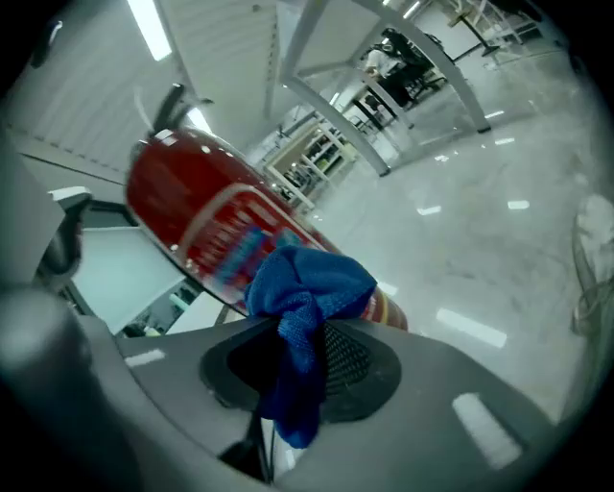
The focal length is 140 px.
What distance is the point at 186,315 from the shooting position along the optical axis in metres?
0.967

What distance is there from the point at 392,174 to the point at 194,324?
172.9cm

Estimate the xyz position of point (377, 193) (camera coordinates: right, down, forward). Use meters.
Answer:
(0.335, -0.228, 0.611)

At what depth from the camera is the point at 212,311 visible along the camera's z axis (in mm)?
1248

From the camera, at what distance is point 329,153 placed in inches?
148.11

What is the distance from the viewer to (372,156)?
2.001ft

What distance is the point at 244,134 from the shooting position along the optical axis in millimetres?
3446

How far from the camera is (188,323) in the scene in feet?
3.007

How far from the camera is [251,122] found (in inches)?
127.10

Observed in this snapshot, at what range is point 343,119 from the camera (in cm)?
54.2

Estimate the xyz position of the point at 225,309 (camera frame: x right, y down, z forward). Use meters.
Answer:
(-0.872, 0.737, 1.412)

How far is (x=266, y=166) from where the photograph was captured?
137.6 centimetres

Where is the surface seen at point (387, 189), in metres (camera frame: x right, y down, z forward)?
(0.354, -0.230, 0.558)
